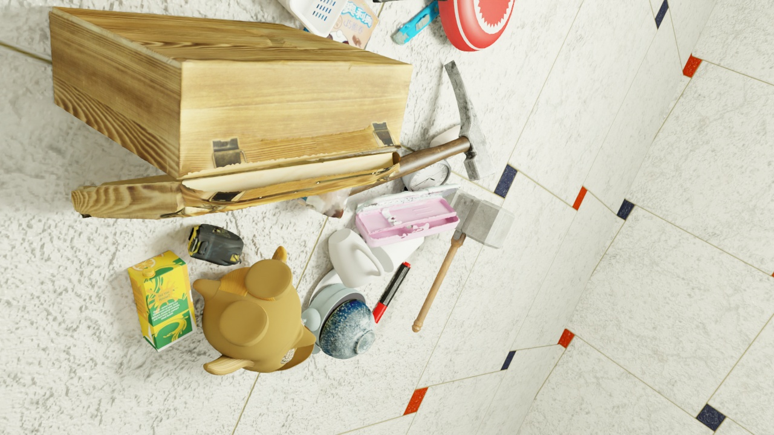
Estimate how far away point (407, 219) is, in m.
0.963
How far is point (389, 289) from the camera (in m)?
1.177
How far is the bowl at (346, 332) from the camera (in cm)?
98.9
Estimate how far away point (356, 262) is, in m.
0.922
